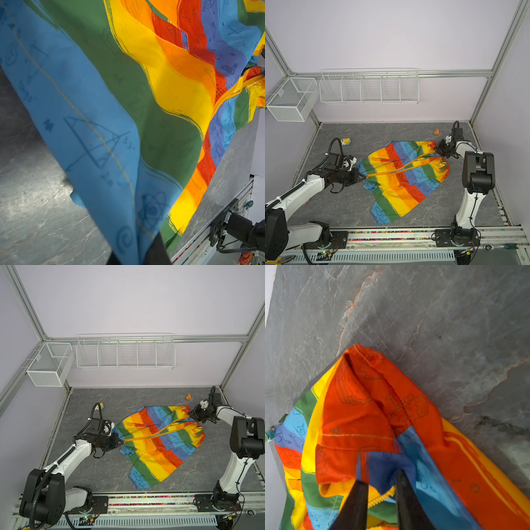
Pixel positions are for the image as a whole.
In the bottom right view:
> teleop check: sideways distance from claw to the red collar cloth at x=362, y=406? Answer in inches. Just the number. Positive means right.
-0.5
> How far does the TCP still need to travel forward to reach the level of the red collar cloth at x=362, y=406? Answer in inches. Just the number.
1.1
